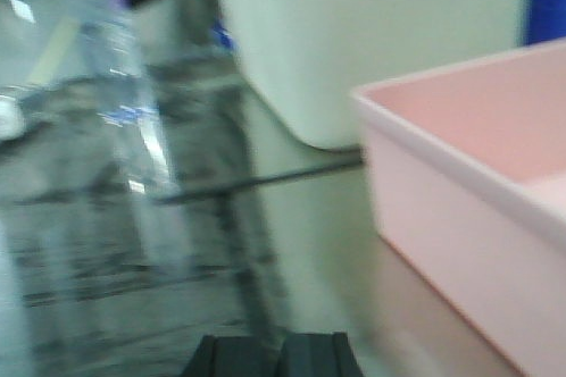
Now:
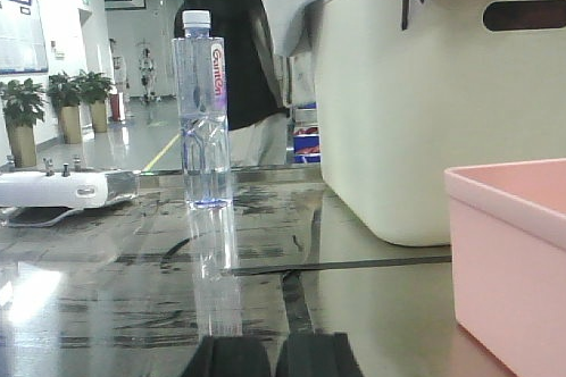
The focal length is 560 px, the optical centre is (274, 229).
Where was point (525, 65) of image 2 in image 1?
out of view
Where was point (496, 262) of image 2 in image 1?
[411, 188]
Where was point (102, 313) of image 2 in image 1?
[45, 265]
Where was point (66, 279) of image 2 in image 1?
[1, 229]
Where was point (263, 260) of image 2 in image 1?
[195, 182]
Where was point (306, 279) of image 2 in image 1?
[240, 202]
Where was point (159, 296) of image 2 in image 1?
[99, 238]
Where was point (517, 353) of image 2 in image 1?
[432, 268]
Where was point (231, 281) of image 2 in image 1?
[167, 211]
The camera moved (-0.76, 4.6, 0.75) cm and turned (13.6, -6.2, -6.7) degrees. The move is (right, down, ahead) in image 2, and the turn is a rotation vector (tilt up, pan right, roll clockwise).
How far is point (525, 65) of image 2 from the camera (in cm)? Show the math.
In image 1: out of view, so can't triangulate
Depth ≈ 45.3 cm
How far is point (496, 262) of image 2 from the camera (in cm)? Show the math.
In image 1: (411, 188)
Lens distortion: small
Corrected for the turn = (411, 188) rotated by (-13.6, 6.2, 6.7) degrees = (476, 343)
Parallax in y = 343 - 262 = 81 px
Pixels from centre = 343 - 229 = 114 px
Depth = (focal length · move down - pixels from centre · move ahead) / parallax = (560 · 4.6 - 114 · 0.75) / 81 = (2576 - 85.5) / 81 = 2490.5 / 81 = 30.7 cm
